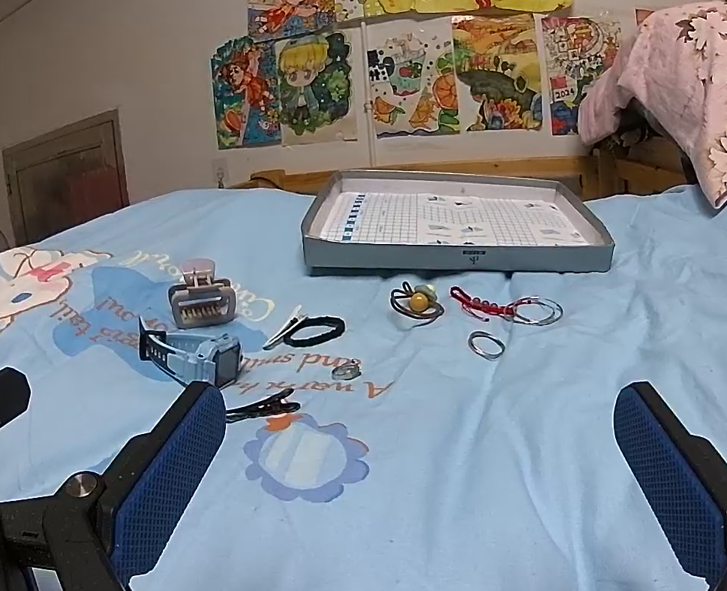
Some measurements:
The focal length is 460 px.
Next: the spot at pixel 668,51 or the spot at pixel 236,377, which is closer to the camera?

the spot at pixel 236,377

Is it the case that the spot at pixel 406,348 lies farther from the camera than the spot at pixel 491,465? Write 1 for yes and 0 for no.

1

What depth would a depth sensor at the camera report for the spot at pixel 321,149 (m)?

1.422 m

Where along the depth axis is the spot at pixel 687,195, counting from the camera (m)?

0.536 m

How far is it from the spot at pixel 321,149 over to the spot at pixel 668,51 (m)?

1.068 m

